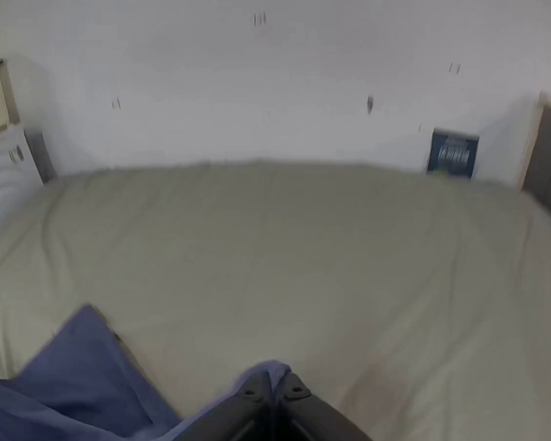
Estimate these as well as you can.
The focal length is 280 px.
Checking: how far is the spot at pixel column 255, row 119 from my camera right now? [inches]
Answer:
Roughly 36.7in.
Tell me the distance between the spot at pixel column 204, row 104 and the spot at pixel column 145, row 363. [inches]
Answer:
Somewhere around 34.6in.
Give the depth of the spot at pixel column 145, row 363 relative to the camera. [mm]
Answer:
The spot at pixel column 145, row 363 sits about 311mm away.
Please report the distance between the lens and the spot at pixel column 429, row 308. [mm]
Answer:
It's about 354mm away.
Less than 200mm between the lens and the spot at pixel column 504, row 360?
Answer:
No.
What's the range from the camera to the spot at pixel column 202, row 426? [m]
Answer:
Looks like 0.063m.
